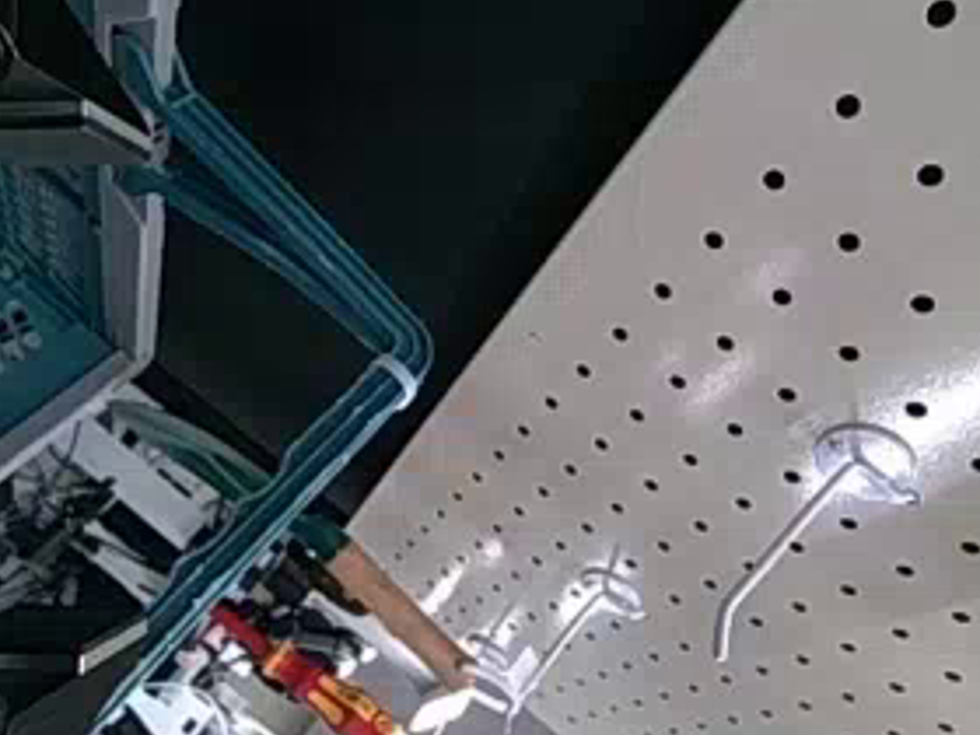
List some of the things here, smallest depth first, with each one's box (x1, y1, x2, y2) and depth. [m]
1. metal pegboard hook: [714, 424, 920, 662]; 0.267 m
2. wooden handle: [329, 542, 472, 690]; 0.355 m

